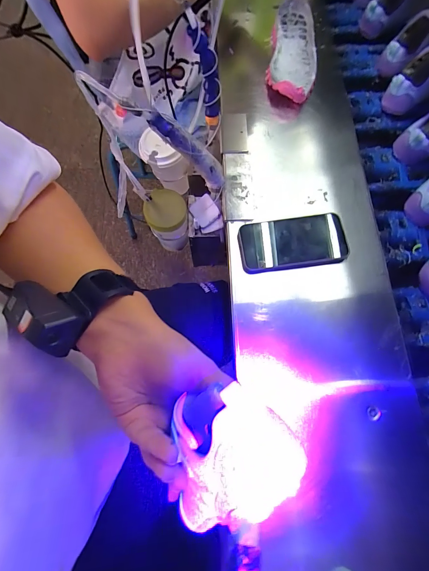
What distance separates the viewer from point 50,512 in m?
0.253

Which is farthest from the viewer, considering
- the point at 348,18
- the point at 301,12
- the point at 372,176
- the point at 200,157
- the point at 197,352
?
the point at 348,18

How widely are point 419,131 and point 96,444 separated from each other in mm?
671

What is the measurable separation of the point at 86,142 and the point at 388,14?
1407 mm

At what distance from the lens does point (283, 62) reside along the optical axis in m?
0.549

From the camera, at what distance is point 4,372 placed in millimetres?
222

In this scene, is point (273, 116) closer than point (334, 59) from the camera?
Yes

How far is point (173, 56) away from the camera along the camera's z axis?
61.0 cm

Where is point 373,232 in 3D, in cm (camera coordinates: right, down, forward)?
(26.1, -8.7, 46.5)

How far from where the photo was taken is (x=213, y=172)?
1.479 ft

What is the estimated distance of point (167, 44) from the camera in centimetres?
54.8

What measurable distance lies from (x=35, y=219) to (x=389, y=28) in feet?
2.755

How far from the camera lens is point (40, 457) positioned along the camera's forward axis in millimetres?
249

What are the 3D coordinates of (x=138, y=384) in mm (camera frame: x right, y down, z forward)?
(-61, 79, 235)

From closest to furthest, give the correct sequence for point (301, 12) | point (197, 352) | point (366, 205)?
point (197, 352) < point (366, 205) < point (301, 12)

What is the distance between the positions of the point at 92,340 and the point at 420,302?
48.6 cm

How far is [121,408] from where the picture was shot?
23.2 centimetres

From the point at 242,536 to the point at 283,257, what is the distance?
34.1cm

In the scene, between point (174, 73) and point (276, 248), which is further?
point (174, 73)

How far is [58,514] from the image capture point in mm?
264

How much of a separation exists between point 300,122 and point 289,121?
21 mm

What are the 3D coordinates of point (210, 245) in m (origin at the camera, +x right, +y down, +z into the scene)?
(-0.008, -0.086, 0.618)

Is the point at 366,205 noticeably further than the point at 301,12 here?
No
